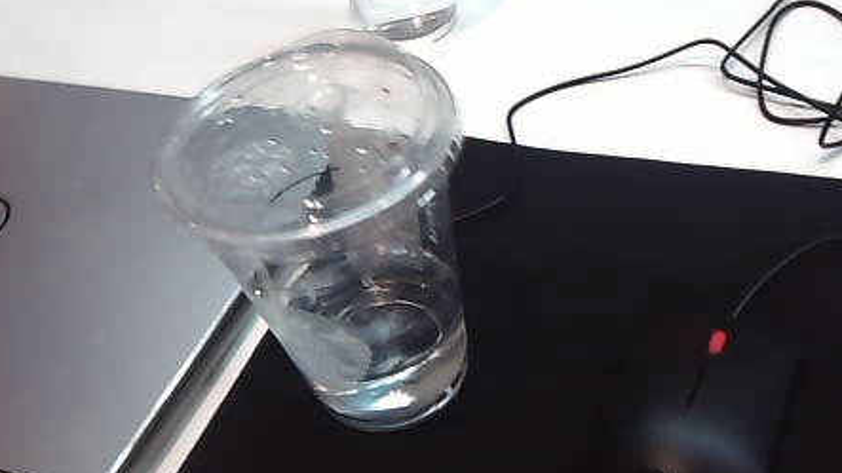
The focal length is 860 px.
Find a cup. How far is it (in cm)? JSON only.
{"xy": [308, 164], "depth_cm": 26.9}
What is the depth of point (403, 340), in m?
0.307
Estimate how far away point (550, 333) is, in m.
0.366
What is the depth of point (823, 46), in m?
0.470
